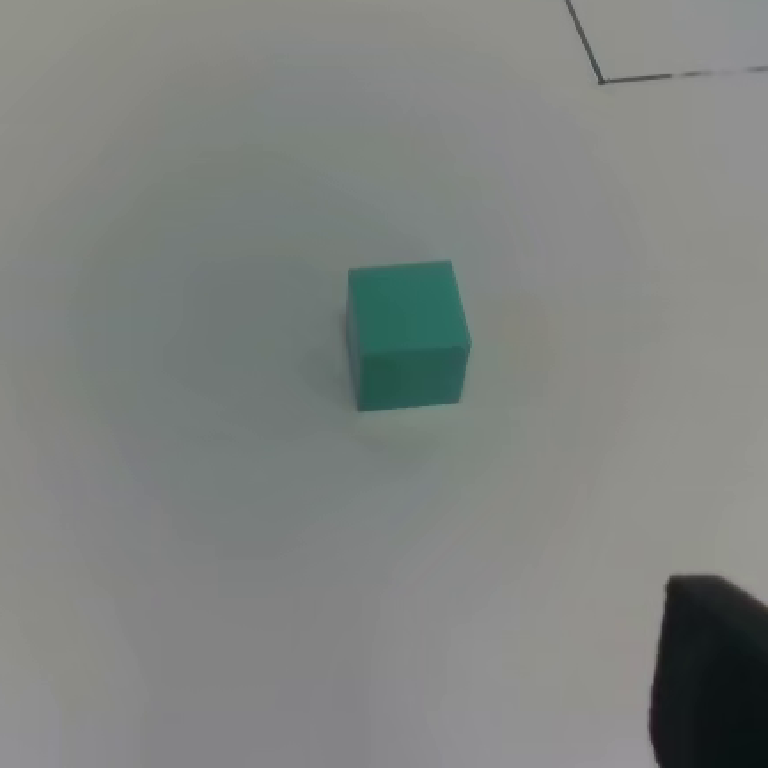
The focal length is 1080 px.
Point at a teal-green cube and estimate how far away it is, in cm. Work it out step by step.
Location: (407, 325)
Opposite edges: (402, 264), (415, 407)
Apparent span = sqrt((415 - 402)^2 + (407 - 264)^2) = 144 px
Actual span: about 5.6 cm
Distance from the camera = focal length * actual span / apparent span = 1080 * 5.6 / 144 = 42.0 cm
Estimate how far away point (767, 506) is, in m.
0.397
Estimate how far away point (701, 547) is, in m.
0.388
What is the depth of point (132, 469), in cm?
41.1
